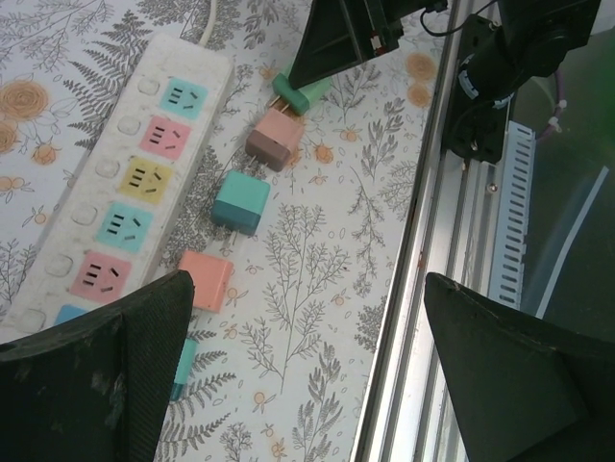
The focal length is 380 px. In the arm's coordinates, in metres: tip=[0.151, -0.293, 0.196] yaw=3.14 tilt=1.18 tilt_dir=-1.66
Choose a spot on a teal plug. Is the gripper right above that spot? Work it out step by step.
Teal plug: at (302, 98)
Spot straight below the gripper: (265, 316)
Offset right in the picture ≈ 0.025 m
Offset up in the picture ≈ 0.204 m
Picture right, in the arm's axes = (cos(yaw), sin(yaw)) = (cos(3.14), sin(3.14)) = (-1.000, 0.002)
Picture up, in the arm's axes = (-sin(yaw), cos(yaw)) = (-0.002, -1.000)
Move = offset right × picture right + offset up × picture up = 0.025 × (-1.000, 0.002) + 0.204 × (-0.002, -1.000) = (-0.025, -0.204) m
Goal = tip + move = (0.151, -0.293) + (-0.025, -0.204) = (0.126, -0.497) m
Distance to move = √((-0.025)² + (-0.204)²) = 0.206 m
Lined up (within 0.02 m)? 0.206 ≥ 0.02, so no
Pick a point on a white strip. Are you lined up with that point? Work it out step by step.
White strip: at (579, 220)
Spot straight below the gripper: (265, 316)
Offset right in the picture ≈ 0.360 m
Offset up in the picture ≈ 0.115 m
Picture right, in the arm's axes = (cos(yaw), sin(yaw)) = (cos(3.14), sin(3.14)) = (-1.000, 0.002)
Picture up, in the arm's axes = (-sin(yaw), cos(yaw)) = (-0.002, -1.000)
Move = offset right × picture right + offset up × picture up = 0.360 × (-1.000, 0.002) + 0.115 × (-0.002, -1.000) = (-0.360, -0.114) m
Goal = tip + move = (0.151, -0.293) + (-0.360, -0.114) = (-0.209, -0.407) m
Distance to move = √((-0.360)² + (-0.114)²) = 0.378 m
Lined up (within 0.02 m)? 0.378 ≥ 0.02, so no
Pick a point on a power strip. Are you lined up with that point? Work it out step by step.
Power strip: at (106, 243)
Spot straight below the gripper: (265, 316)
Offset right in the picture ≈ -0.127 m
Offset up in the picture ≈ 0.050 m
Picture right, in the arm's axes = (cos(yaw), sin(yaw)) = (cos(3.14), sin(3.14)) = (-1.000, 0.002)
Picture up, in the arm's axes = (-sin(yaw), cos(yaw)) = (-0.002, -1.000)
Move = offset right × picture right + offset up × picture up = -0.127 × (-1.000, 0.002) + 0.050 × (-0.002, -1.000) = (0.127, -0.050) m
Goal = tip + move = (0.151, -0.293) + (0.127, -0.050) = (0.278, -0.343) m
Distance to move = √(0.127² + (-0.050)²) = 0.136 m
Lined up (within 0.02 m)? 0.136 ≥ 0.02, so no
